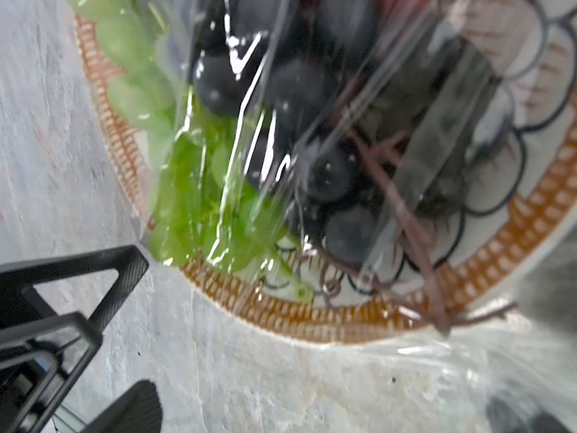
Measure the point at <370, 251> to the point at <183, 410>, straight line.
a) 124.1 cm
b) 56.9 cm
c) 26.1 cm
c) 26.1 cm
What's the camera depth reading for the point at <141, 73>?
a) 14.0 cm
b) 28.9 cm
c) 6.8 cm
a) 14.0 cm
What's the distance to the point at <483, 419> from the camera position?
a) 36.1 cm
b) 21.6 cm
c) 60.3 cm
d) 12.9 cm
d) 12.9 cm
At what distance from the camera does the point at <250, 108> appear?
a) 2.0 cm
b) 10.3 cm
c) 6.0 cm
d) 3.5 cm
b) 10.3 cm
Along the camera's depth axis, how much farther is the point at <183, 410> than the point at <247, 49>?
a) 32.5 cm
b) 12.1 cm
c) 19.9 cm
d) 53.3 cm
c) 19.9 cm
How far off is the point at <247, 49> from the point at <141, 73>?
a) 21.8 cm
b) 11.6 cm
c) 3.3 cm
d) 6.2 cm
d) 6.2 cm
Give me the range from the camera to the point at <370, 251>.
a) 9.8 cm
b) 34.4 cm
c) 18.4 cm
a) 9.8 cm
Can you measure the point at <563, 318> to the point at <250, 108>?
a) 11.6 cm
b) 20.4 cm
a) 11.6 cm
